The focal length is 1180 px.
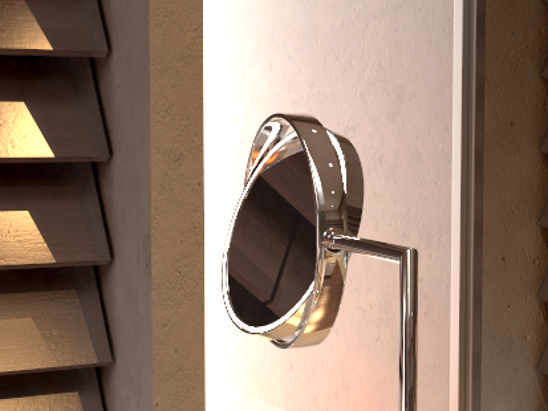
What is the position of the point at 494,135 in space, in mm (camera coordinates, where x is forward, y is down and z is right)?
(2974, -174, 549)

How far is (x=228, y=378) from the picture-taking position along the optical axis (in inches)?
106

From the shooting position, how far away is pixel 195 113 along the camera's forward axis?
2.03 meters

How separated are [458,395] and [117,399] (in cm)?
113

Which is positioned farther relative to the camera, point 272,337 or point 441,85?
point 441,85

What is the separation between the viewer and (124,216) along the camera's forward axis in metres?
2.11

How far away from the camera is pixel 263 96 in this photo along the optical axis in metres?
2.69

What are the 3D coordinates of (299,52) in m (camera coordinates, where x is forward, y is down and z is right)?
(2.73, -0.35, 0.06)

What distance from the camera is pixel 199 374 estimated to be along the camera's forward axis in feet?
6.74

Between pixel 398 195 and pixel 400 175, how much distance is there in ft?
0.16

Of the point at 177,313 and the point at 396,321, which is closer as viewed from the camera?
the point at 177,313

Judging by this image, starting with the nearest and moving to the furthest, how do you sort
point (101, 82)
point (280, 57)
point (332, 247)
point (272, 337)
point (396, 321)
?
point (332, 247) → point (272, 337) → point (101, 82) → point (280, 57) → point (396, 321)

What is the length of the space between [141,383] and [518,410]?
1.34 m

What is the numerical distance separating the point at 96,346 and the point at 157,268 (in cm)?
25

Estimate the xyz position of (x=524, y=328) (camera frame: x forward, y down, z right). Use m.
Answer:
(3.05, 0.32, 0.64)

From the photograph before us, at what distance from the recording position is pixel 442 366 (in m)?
2.97

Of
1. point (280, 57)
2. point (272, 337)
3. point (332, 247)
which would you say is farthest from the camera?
point (280, 57)

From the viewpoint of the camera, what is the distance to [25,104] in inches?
83.1

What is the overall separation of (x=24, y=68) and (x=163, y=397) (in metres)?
0.65

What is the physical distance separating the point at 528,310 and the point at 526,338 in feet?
0.24

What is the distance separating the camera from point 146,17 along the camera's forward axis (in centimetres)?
199

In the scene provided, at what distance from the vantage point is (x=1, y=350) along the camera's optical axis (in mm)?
2074
